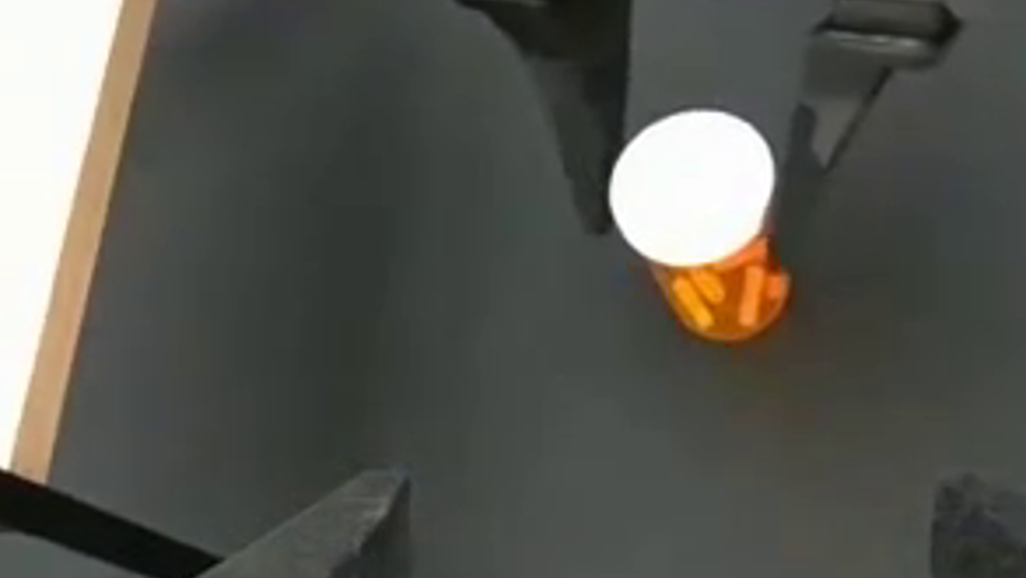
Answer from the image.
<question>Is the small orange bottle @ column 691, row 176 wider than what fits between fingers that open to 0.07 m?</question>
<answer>nope</answer>
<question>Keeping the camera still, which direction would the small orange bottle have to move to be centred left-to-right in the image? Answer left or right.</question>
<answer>left</answer>
